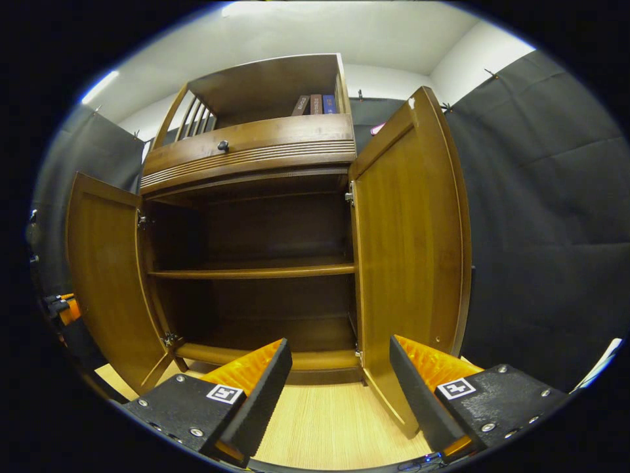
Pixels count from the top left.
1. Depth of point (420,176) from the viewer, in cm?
Roughly 17.5 cm from the viewpoint.
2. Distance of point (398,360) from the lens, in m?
Point (398,360) sits about 0.110 m away.
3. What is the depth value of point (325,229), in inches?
Depth: 32.5 in.
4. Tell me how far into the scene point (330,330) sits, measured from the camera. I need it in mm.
The depth is 712 mm.
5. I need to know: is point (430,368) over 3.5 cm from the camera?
yes
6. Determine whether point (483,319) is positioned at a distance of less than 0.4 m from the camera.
no
